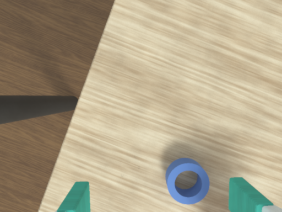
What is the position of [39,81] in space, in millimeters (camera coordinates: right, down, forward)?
(-624, -147, 1133)

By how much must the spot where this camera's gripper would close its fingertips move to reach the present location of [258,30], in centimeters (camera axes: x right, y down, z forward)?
(13.1, -14.6, 11.0)

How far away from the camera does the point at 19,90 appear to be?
1.139 metres

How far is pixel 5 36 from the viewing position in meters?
1.124

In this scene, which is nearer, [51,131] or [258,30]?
[258,30]

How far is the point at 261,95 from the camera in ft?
0.746

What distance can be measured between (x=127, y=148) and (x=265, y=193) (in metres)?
0.184

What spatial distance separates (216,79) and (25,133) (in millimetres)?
1250

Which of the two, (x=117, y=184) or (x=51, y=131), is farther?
(x=51, y=131)

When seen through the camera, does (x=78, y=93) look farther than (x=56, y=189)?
Yes

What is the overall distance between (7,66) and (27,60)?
13.3cm

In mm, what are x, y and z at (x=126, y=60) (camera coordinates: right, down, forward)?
(-18, -56, 229)

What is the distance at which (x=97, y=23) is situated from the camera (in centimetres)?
110.7

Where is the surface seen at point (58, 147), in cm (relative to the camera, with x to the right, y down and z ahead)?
(-51.4, 26.0, 115.2)

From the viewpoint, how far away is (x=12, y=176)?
3.833 feet

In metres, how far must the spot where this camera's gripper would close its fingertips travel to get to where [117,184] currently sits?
0.139

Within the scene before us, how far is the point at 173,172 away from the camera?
0.707ft

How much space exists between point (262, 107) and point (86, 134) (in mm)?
223

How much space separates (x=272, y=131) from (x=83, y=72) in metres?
1.058

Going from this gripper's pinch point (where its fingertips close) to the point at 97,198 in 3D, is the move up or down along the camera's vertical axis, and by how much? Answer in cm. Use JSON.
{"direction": "down", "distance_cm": 6.5}

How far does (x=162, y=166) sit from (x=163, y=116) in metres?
0.063

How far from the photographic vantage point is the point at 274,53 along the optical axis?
0.224 meters

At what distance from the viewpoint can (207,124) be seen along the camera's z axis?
0.757 ft

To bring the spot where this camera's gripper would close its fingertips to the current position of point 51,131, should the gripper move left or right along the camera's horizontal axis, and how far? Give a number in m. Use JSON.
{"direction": "left", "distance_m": 0.565}

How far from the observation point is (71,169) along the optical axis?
23.8 cm
